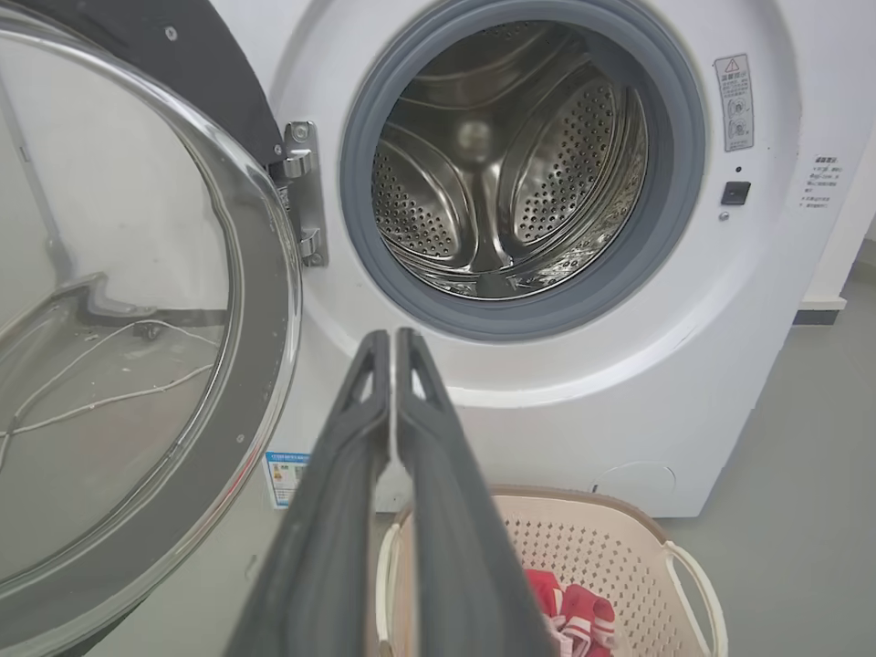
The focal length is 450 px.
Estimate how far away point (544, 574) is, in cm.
55.3
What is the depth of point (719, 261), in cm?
45.1
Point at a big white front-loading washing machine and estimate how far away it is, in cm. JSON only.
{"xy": [168, 190], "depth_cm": 26.6}
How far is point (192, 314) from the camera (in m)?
0.312
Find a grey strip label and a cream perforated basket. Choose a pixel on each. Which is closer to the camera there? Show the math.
Grey strip label: at (731, 67), depth: about 36.8 cm
Cream perforated basket: at (585, 537), depth: about 53.3 cm
Comparison: 36.8 < 53.3
Closer: grey strip label
